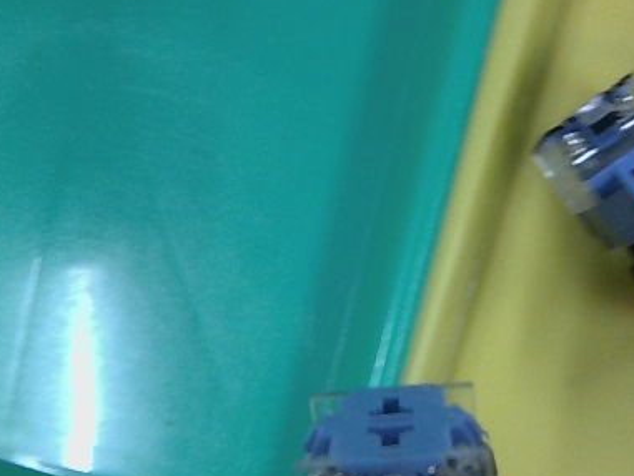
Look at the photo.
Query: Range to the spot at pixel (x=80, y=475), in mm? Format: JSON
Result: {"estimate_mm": 262}
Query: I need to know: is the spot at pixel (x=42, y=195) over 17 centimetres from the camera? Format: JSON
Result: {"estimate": true}
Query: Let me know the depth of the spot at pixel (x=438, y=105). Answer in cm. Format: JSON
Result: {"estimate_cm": 22.1}
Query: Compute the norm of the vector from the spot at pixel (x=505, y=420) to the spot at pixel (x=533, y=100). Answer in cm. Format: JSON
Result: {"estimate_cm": 10.4}
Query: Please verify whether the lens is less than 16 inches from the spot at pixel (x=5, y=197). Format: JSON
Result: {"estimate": true}
